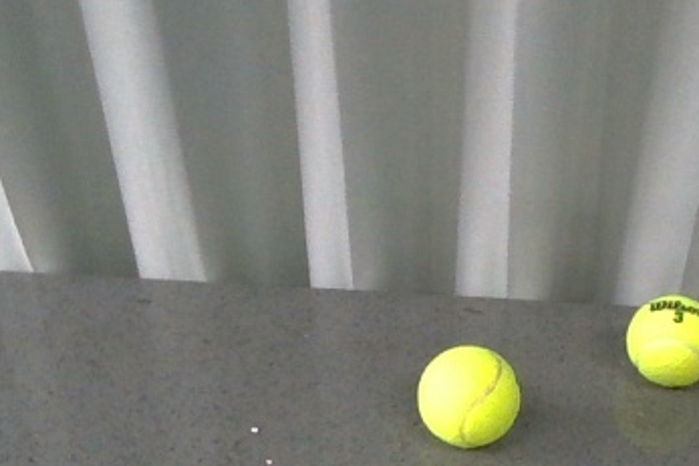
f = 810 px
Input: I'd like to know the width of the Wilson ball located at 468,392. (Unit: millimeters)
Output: about 66 mm
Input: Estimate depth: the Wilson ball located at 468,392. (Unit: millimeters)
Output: about 505 mm
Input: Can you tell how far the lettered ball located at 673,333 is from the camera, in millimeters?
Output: about 579 mm
